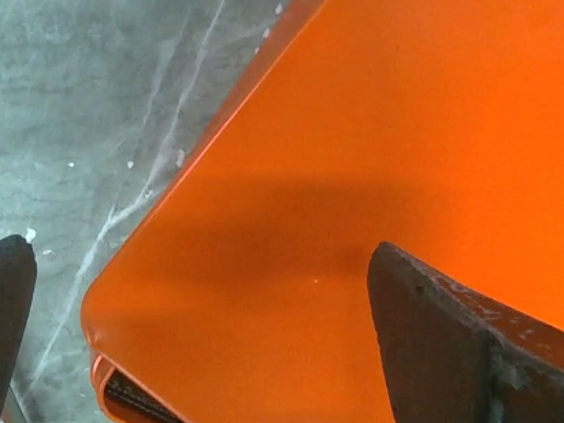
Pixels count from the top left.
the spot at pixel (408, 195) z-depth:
16.4 cm.
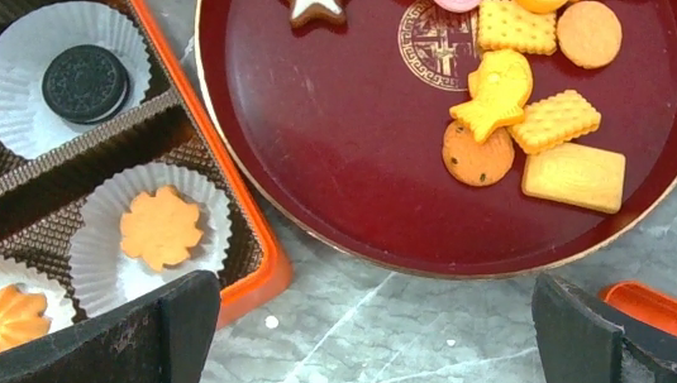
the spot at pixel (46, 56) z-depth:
33.9 cm.
